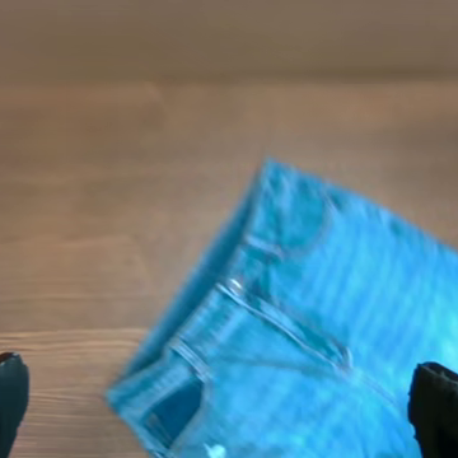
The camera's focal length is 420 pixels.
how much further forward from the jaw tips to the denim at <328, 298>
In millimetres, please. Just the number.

359

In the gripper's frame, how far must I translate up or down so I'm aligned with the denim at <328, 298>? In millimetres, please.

234 down

